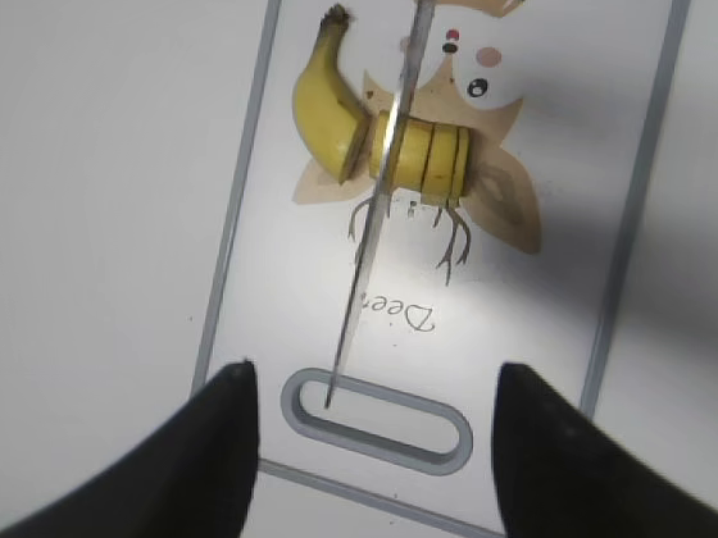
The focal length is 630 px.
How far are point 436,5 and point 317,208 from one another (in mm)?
127

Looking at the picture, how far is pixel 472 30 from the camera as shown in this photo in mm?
330

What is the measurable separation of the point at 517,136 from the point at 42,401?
1.088 ft

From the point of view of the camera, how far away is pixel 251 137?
35.7 centimetres

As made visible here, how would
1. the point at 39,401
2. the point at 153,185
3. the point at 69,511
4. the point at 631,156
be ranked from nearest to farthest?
1. the point at 69,511
2. the point at 631,156
3. the point at 153,185
4. the point at 39,401

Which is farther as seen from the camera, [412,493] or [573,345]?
[412,493]

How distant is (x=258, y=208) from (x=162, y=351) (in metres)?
0.108

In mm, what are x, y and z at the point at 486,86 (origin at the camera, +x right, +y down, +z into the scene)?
(68, -97, 331)

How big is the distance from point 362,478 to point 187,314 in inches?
5.52

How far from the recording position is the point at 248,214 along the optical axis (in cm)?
36.3

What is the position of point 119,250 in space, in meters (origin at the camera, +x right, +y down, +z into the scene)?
(-0.146, -0.012, 0.387)

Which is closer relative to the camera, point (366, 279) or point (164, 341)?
point (366, 279)

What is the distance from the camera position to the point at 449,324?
1.131 feet

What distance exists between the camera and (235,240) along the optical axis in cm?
36.6

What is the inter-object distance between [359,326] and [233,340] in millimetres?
76

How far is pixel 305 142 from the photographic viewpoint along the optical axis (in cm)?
33.1

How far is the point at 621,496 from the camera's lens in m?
0.076

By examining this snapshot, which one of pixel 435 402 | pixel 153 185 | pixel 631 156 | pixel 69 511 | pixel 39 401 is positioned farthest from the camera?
pixel 39 401

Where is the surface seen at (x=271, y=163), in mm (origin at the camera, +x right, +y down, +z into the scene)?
(-50, -61, 358)

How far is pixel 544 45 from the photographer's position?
32.5 centimetres

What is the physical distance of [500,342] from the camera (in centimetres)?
34.0

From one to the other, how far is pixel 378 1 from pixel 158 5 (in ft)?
0.439
